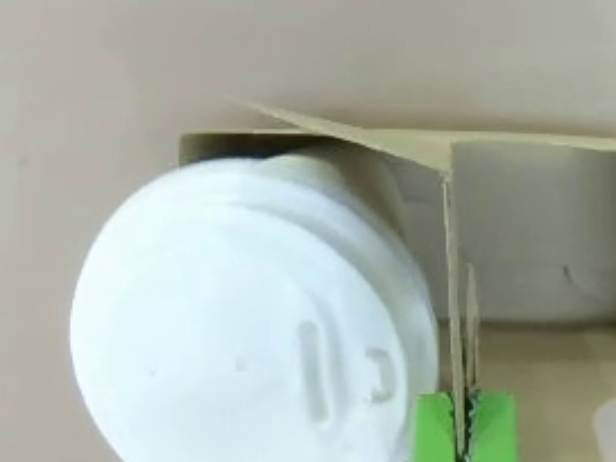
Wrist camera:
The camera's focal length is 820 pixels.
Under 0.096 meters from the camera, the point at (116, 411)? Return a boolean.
False
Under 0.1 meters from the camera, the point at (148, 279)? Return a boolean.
False
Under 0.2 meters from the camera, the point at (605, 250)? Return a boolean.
False
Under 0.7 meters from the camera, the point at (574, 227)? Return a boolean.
True
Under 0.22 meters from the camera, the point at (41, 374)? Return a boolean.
False
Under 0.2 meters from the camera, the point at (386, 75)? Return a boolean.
False
